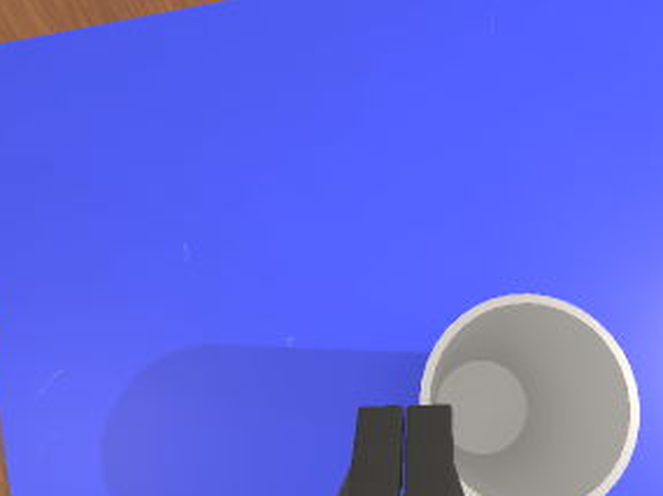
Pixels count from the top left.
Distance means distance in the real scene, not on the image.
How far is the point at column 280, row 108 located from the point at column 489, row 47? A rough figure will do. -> Approximately 12 cm
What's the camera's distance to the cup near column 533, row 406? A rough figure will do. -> Approximately 22 cm
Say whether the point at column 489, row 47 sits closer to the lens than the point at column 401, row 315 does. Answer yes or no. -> No
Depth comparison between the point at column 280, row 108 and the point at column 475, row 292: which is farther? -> The point at column 280, row 108
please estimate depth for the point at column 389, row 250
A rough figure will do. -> Approximately 26 cm
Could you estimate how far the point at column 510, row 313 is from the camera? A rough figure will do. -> Approximately 17 cm
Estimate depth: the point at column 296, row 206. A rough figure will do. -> Approximately 27 cm
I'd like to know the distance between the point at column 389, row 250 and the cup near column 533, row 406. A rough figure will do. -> Approximately 10 cm
